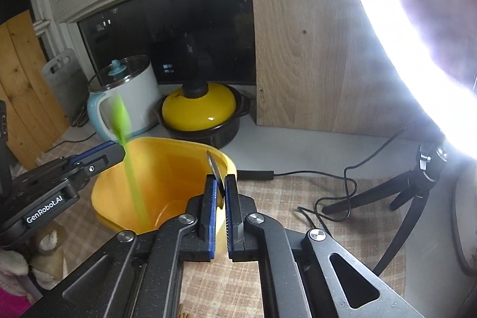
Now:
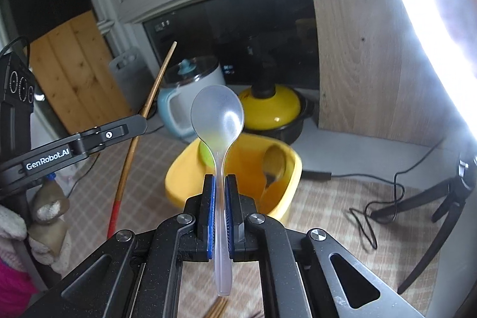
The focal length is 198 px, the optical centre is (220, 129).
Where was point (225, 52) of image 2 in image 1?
[161, 51]
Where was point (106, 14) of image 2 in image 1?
[43, 13]
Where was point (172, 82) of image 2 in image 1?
[104, 85]
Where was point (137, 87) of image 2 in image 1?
[72, 91]
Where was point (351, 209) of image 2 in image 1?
[300, 208]
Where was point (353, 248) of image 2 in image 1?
hidden
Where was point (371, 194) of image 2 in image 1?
[320, 189]
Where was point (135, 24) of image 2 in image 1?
[70, 23]
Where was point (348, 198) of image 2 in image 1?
[294, 197]
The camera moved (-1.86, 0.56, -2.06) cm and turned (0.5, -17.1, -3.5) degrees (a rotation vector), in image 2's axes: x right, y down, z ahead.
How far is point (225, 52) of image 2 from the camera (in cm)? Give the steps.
Match in image 1: (161, 51)
Lens distortion: too large to triangulate
Estimated depth ~ 55.9 cm
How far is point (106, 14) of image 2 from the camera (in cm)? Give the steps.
Match in image 1: (43, 13)
Lens distortion: too large to triangulate
Estimated depth ~ 54.2 cm
